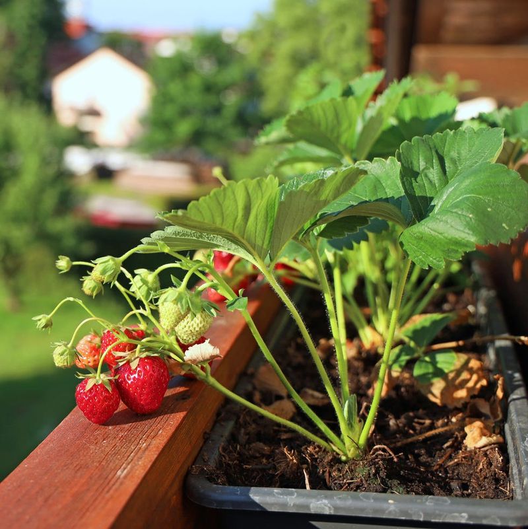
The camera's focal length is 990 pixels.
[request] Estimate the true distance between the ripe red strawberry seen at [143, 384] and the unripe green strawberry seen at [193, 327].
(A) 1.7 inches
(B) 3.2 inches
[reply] (A)
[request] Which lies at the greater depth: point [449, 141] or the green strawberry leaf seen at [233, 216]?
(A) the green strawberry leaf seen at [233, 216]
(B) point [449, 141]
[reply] (B)
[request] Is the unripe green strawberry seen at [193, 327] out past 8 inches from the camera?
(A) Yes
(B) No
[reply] (A)
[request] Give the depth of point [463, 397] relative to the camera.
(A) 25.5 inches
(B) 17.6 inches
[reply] (A)
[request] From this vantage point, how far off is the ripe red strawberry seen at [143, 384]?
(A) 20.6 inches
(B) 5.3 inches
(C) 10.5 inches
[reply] (A)
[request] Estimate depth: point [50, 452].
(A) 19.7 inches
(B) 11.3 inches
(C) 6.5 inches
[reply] (A)
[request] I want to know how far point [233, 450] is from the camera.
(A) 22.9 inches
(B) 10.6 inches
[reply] (A)
